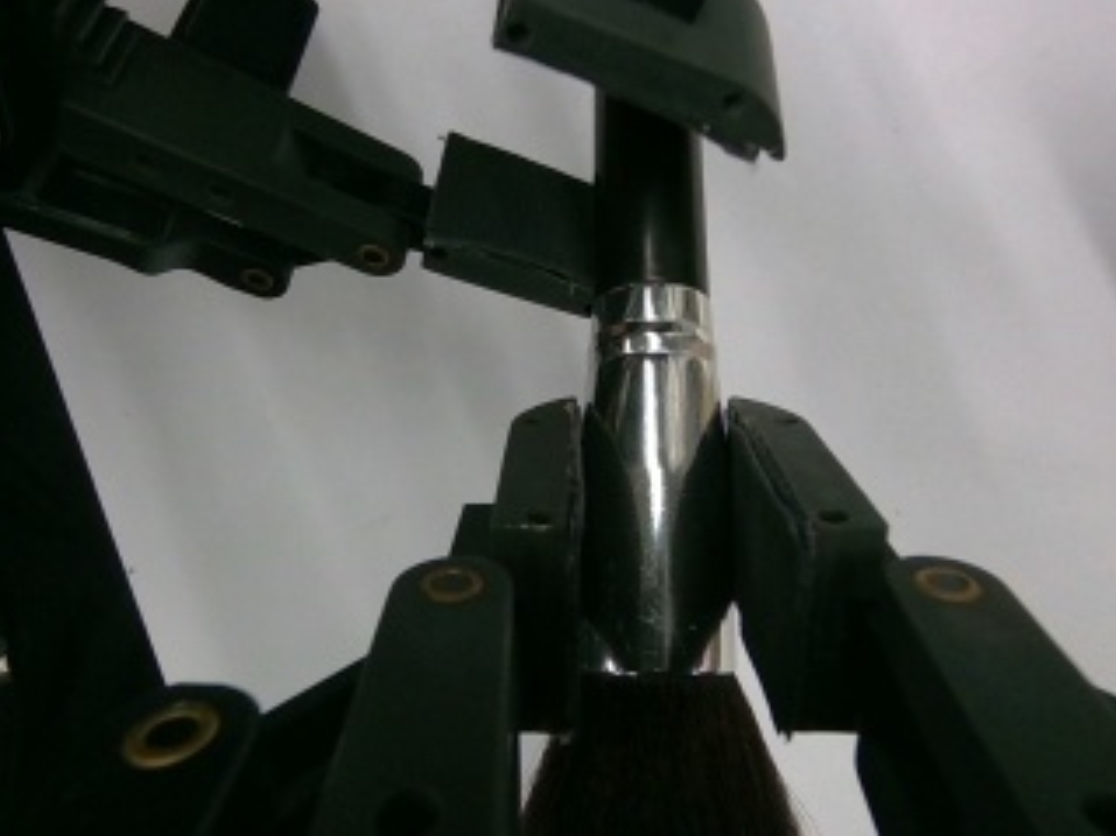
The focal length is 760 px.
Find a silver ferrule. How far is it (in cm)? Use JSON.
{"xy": [655, 554], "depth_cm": 7.8}
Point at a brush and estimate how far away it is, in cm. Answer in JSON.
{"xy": [655, 771], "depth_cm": 6.8}
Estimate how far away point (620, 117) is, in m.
0.10
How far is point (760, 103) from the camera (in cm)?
8.0
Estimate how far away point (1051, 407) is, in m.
0.19
